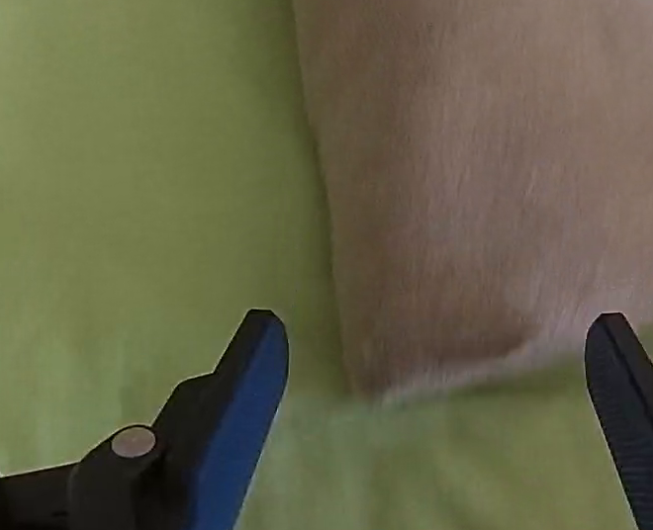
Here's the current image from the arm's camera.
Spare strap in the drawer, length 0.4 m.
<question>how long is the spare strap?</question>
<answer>0.4 m</answer>
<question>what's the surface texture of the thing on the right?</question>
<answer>It looks soft and slightly fuzzy, with fine streaks in the nap.</answer>
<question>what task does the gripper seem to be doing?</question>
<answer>Probably handling or picking up fabric.</answer>
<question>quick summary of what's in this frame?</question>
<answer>A gripper with two dark fingers, one with a blue inner face, is over a green cloth surface with a piece of tan-brown fuzzy material on it.</answer>
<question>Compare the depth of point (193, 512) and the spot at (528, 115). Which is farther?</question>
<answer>The spot at (528, 115)</answer>
